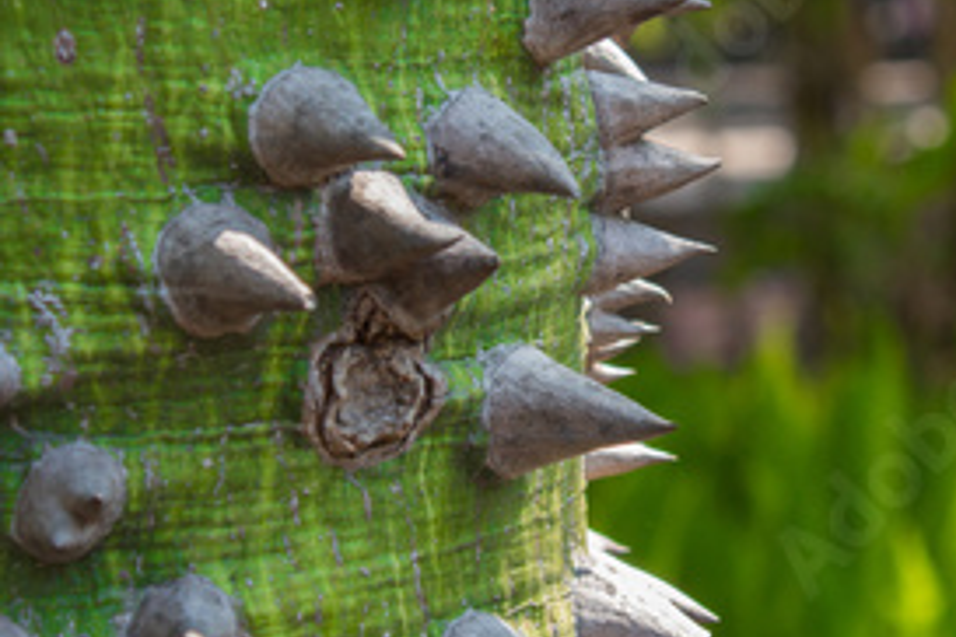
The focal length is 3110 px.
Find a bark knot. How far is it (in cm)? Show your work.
Position in the image: (369, 390)
Edge pixels: (358, 467), (372, 299)
Apparent span = √((372 − 358)² + (467 − 299)²) = 169 px
True span ≈ 2.3 cm
Distance from the camera = focal length × true span ÷ apparent span = 3110 × 2.3 ÷ 169 = 42.3 cm
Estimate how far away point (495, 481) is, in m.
0.45
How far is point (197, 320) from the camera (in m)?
0.41
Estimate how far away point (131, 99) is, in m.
0.41
